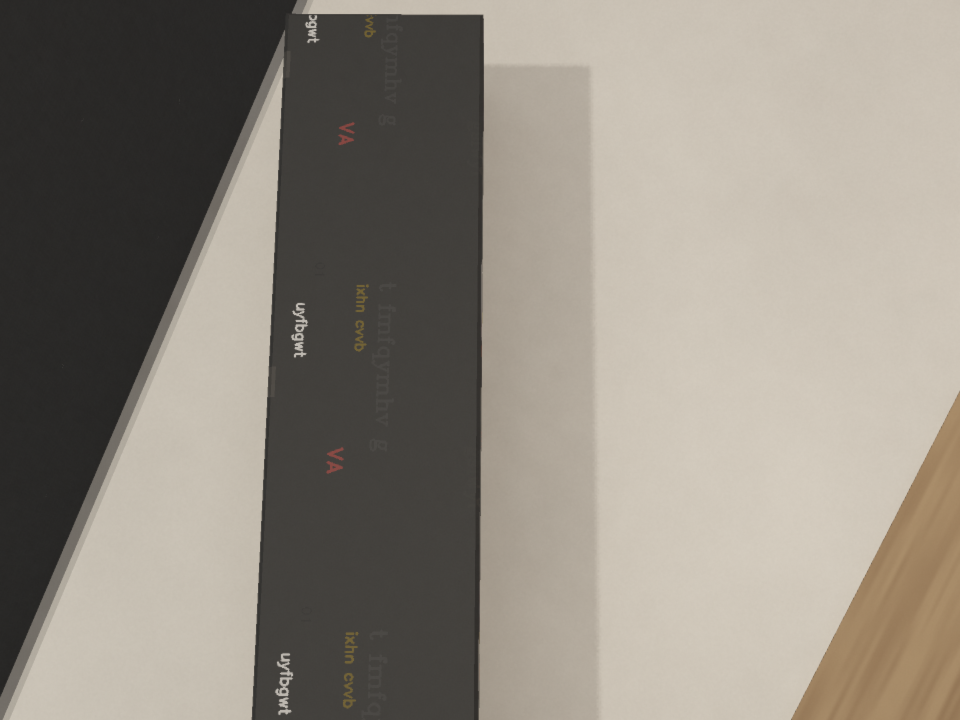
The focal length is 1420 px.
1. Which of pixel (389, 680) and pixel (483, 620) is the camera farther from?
Pixel (483, 620) sits farther back.
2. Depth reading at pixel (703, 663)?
Around 304 mm.
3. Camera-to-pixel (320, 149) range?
Roughly 295 mm from the viewpoint.
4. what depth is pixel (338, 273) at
About 287 mm from the camera.
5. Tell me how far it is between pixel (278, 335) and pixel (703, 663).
Just about 114 mm.
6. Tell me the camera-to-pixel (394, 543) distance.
273 mm.
